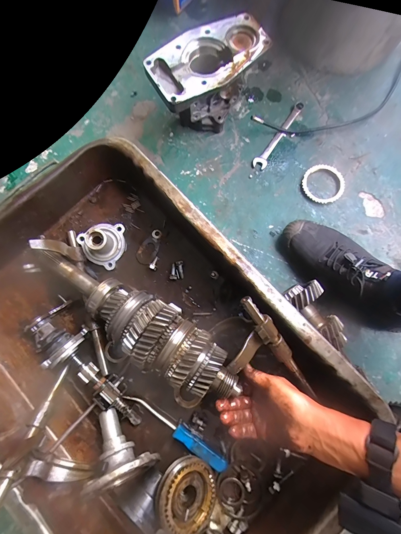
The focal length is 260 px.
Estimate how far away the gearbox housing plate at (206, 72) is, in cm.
47.5
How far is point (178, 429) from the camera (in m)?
0.408
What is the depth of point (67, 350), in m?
0.383
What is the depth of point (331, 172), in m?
0.493
